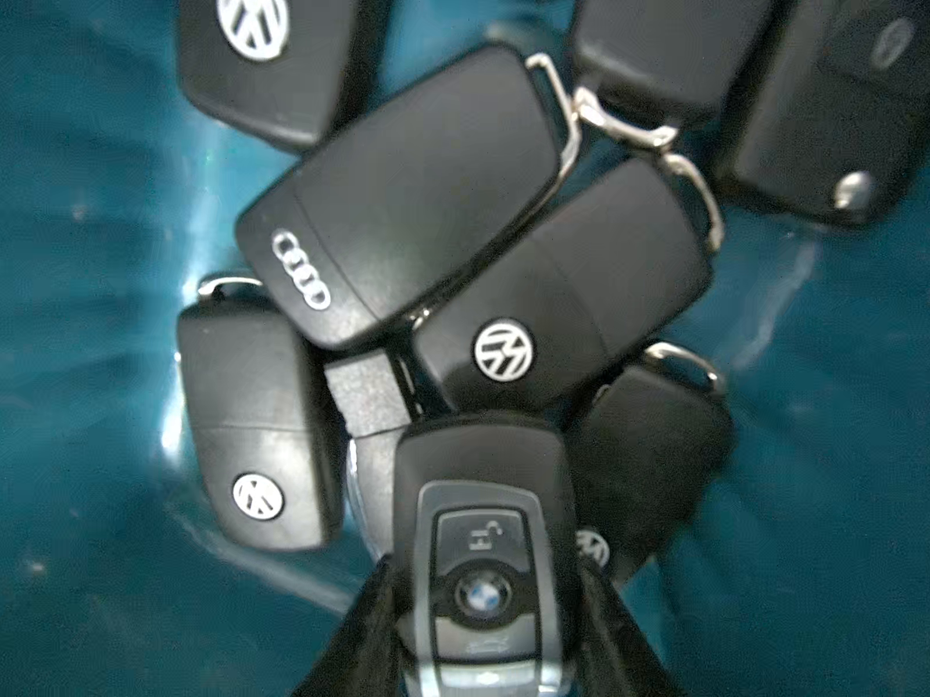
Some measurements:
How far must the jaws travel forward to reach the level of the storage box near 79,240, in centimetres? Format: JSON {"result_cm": 1.9}
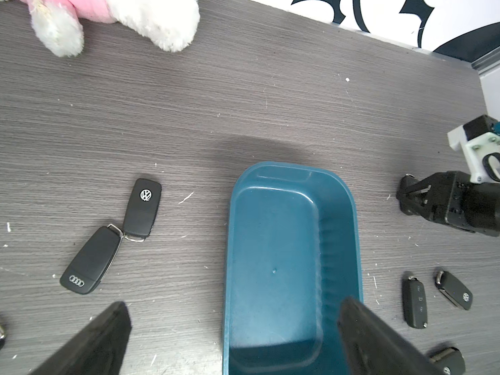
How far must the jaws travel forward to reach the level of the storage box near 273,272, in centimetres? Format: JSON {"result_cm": 16.1}
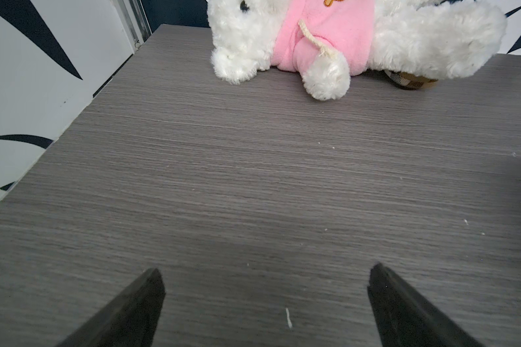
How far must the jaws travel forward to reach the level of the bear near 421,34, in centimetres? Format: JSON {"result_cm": 19.1}
